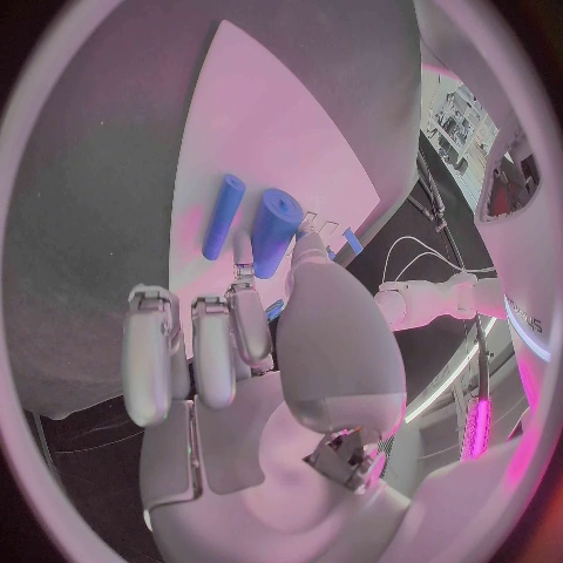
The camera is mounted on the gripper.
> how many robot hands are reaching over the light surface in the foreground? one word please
one
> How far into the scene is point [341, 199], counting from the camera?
0.191 m
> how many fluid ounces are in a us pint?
there are 16 us fluid ounces in a us pint.
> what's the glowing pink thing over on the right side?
a pink light strip
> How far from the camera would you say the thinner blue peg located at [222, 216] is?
0.088 m
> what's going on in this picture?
a robot hand with pale grey fingers is reaching over a light-coloured surface with some blue parts on it.
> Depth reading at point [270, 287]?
0.276 m
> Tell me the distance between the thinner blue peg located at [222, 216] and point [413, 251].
0.835 m
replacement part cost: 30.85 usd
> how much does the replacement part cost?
30.85 usd
